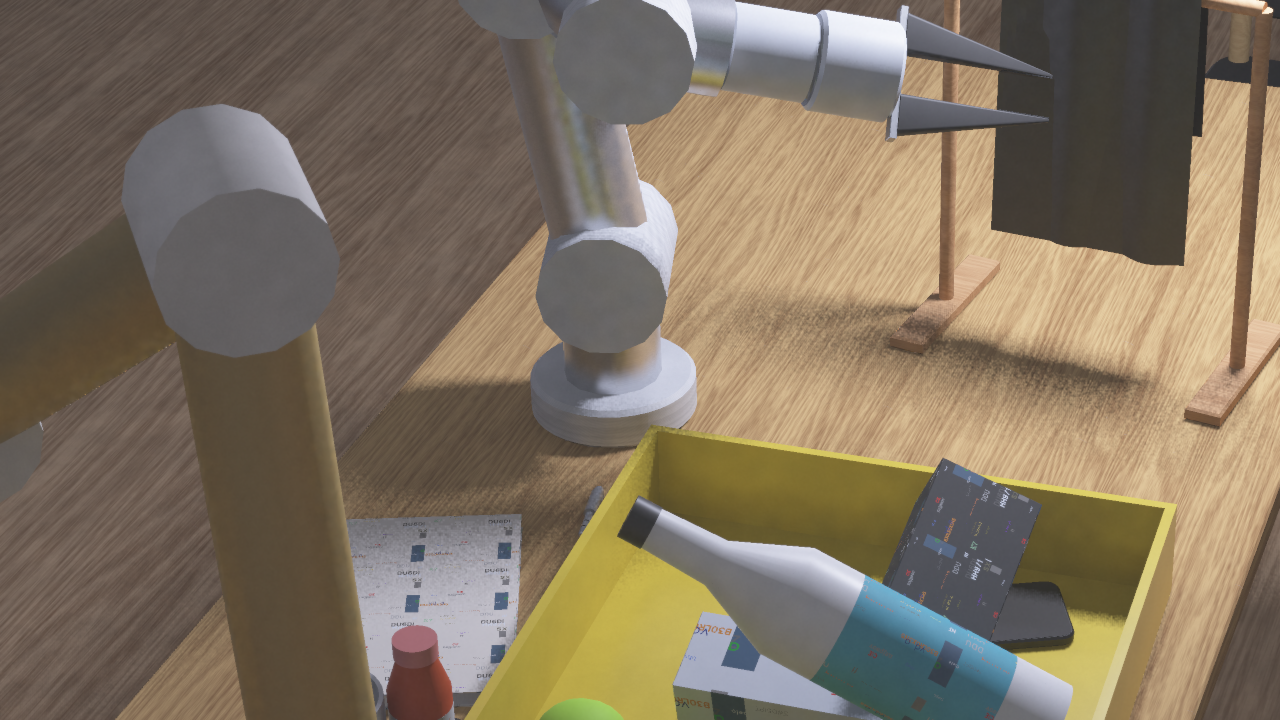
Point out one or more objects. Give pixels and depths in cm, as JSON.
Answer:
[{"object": "bottle", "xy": [850, 629], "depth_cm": 186.1}, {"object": "box", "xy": [962, 547], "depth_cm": 199.3}]

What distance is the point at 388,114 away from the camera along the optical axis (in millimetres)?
5031

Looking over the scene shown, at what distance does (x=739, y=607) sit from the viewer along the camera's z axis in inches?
73.92

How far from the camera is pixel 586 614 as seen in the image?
7.038 feet

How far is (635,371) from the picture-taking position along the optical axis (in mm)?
2369

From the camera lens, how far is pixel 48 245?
183.79 inches

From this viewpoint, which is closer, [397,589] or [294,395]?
[294,395]

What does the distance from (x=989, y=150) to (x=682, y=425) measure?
1.847ft

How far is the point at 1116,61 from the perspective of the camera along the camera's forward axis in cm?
233.9

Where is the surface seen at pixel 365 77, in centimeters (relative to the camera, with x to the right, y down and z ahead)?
(-47.6, -49.0, 516.2)

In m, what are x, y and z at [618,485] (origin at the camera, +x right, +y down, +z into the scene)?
(-0.016, 0.092, 2.186)

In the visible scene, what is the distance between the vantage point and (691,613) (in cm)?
216.8

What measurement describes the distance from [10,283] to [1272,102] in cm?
232.2

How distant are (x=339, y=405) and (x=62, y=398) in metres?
2.695

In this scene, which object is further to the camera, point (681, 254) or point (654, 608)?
point (681, 254)

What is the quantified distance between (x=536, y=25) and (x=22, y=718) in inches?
67.43

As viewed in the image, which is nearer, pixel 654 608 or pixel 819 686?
pixel 819 686

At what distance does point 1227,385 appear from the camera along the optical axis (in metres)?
2.397
